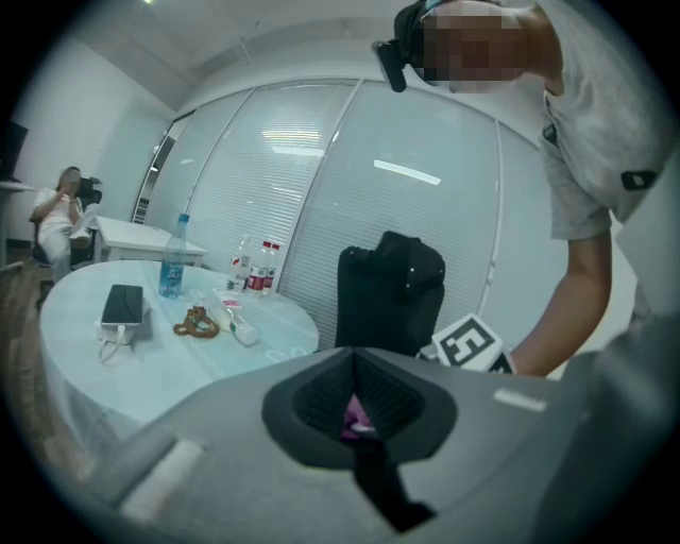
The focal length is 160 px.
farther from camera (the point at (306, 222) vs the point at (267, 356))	the point at (306, 222)
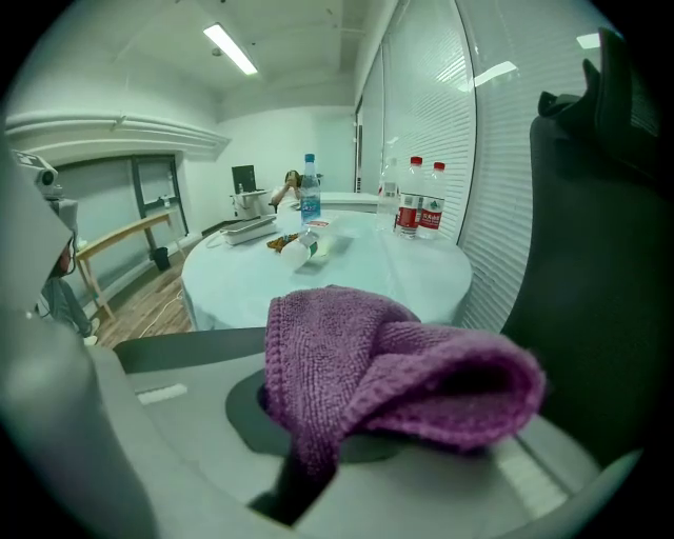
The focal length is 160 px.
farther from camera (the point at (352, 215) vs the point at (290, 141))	the point at (290, 141)
